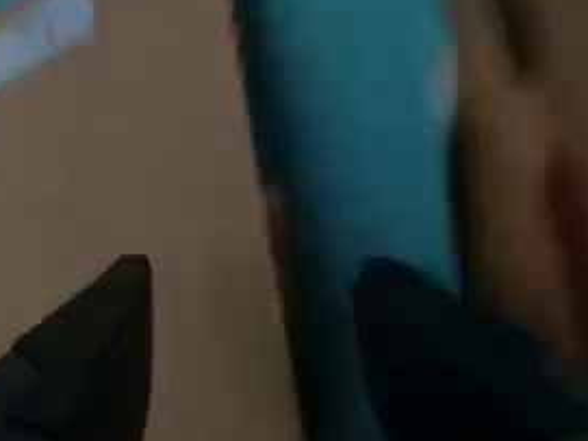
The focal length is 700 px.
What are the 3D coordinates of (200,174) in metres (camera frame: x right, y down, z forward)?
(-0.017, -0.008, 0.127)

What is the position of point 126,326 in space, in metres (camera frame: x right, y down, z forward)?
(-0.019, 0.012, 0.080)

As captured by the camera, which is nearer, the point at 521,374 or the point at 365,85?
the point at 521,374

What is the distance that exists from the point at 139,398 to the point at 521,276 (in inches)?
2.24

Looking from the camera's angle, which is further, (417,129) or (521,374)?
(417,129)

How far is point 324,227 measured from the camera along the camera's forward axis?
0.397ft

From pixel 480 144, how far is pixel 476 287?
0.023m

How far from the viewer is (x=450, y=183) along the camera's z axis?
10.5cm

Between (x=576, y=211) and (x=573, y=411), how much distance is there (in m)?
0.044

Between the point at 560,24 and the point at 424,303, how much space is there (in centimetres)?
4.0

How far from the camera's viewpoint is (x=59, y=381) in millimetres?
65

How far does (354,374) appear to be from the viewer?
0.125m

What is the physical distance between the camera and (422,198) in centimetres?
10.7

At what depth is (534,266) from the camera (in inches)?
4.16

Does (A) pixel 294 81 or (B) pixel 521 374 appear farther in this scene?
(A) pixel 294 81

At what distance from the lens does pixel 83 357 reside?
0.231 feet

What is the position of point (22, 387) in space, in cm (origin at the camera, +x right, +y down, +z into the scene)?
(-2.5, 1.5, 6.3)

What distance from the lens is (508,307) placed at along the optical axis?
0.362 feet

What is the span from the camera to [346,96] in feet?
0.364
